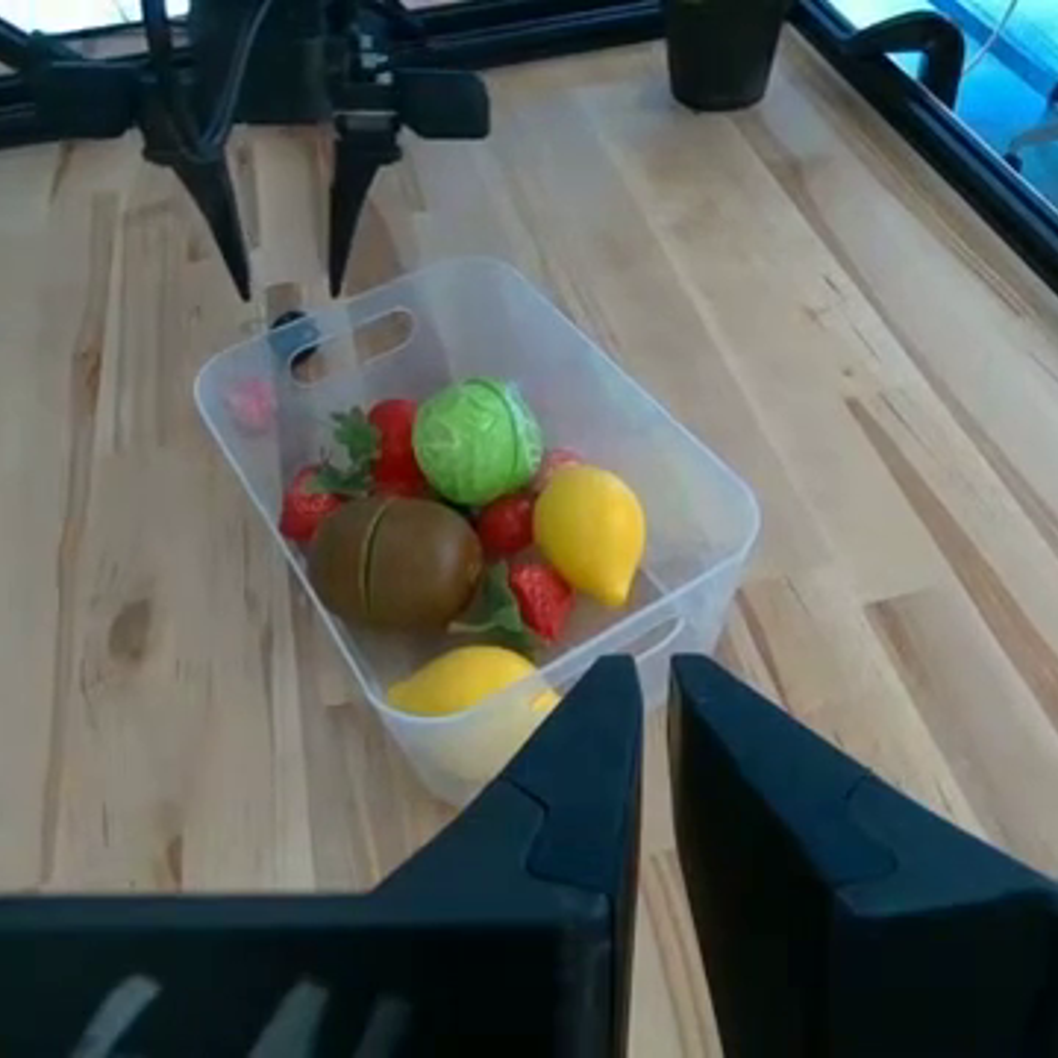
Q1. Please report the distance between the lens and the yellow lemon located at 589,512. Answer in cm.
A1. 32.9 centimeters

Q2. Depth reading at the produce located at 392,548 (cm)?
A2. 35.3 centimeters

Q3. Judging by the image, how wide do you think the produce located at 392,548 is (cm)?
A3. 6.6 centimeters

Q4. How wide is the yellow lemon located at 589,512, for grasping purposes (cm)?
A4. 4.2 centimeters

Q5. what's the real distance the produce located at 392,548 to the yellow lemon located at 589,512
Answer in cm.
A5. 7.7 centimeters

